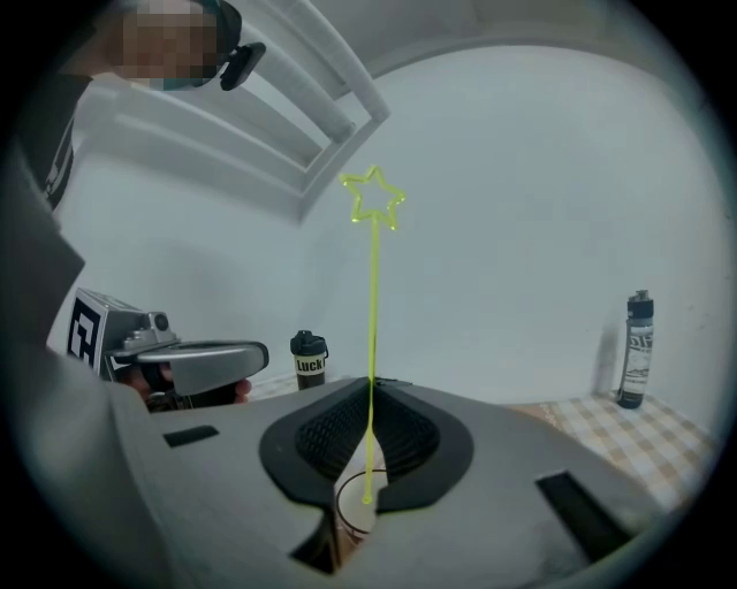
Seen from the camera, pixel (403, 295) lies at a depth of 0.52 metres.
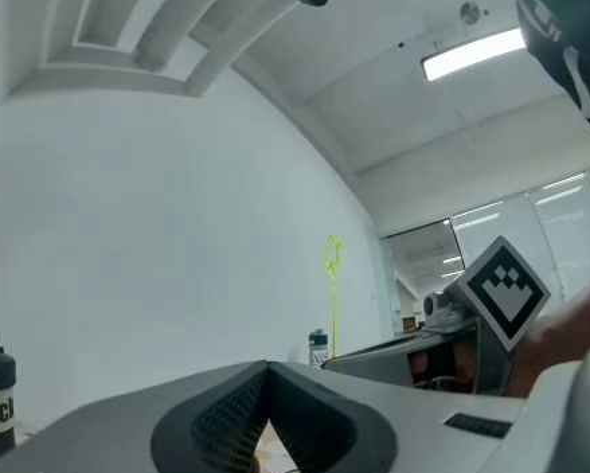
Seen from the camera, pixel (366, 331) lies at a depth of 1.39 metres.
